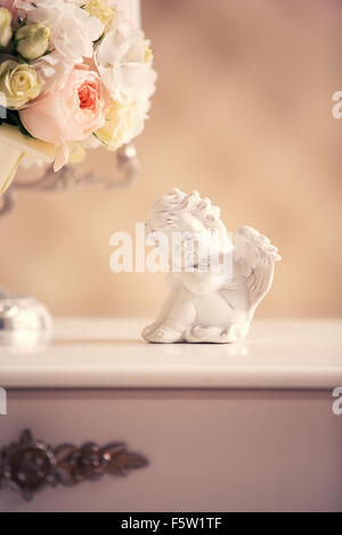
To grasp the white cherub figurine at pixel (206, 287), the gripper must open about 0.08 metres.
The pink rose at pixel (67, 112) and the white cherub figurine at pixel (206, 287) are 0.16 metres apart.
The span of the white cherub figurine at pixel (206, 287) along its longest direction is 0.11 metres.
